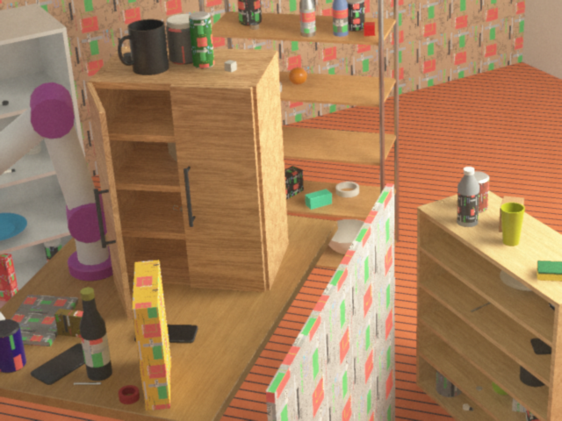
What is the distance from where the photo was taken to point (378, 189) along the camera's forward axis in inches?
178.46

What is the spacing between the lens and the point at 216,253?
2914mm

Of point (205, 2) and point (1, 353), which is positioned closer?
point (1, 353)

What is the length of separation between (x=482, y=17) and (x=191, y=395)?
4042 mm

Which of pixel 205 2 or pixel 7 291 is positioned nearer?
pixel 7 291

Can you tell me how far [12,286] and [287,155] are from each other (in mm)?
1140

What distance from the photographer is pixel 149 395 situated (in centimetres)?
251.2

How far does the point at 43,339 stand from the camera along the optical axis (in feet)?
9.124

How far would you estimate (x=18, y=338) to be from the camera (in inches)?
104.76

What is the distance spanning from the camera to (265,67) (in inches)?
109.97

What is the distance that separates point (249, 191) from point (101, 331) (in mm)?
515

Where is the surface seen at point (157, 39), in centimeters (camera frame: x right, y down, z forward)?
(-30.1, -41.9, 275.2)

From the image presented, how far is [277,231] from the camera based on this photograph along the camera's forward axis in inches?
118.69

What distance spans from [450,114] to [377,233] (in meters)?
2.857

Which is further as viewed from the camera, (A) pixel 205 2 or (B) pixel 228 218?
(A) pixel 205 2

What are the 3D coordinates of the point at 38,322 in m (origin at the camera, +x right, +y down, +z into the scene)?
(-0.615, 0.284, 2.852)

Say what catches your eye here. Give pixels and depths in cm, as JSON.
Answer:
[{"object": "can", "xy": [201, 39], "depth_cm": 276.5}, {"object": "bottle", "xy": [94, 338], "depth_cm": 258.5}]

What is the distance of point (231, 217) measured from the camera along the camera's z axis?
9.360 feet
